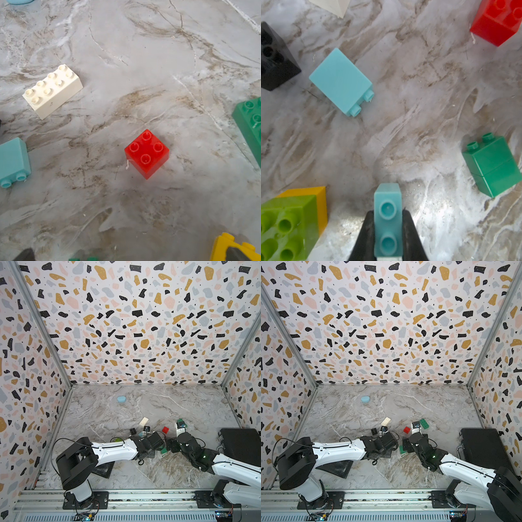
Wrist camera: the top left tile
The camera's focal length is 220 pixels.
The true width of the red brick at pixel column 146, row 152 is 33 millimeters.
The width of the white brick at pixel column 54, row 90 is 36 millimeters.
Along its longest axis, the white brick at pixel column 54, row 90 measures 63 millimeters.
